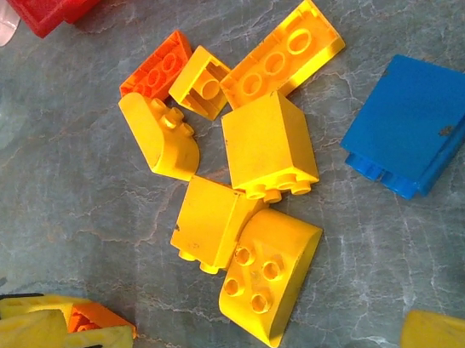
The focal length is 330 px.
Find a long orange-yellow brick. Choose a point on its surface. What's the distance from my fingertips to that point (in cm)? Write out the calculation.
Where the fingertips would meet: pixel (234, 326), depth ≈ 9.3 cm
Long orange-yellow brick: pixel (281, 55), depth ≈ 17.3 cm
Ahead = object depth - fingertip depth = 17.3 - 9.3 = 8.0 cm
Right of the fingertips ≈ 2.5 cm
Down from the fingertips ≈ -11.1 cm
Total distance = √(ahead² + right² + down²) = √(8.0² + 2.5² + (-11.1)²) = 13.9 cm
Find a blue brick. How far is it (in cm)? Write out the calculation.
Pixel: (414, 124)
Edge pixels: (370, 94), (458, 148)
Apparent size = √((458 - 370)² + (148 - 94)²) = 103 px
Actual size ≈ 3.8 cm
Distance from the camera = focal length × actual size / apparent size = 330 × 3.8 / 103 = 12.2 cm
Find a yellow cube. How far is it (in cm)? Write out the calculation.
Pixel: (268, 144)
Edge pixels: (257, 98), (279, 199)
Apparent size = √((279 - 257)² + (199 - 98)²) = 103 px
Actual size ≈ 5.0 cm
Distance from the camera = focal length × actual size / apparent size = 330 × 5.0 / 103 = 16.0 cm
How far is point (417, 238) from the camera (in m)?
0.14
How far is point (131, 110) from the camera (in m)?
0.21
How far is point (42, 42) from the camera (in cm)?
37.4
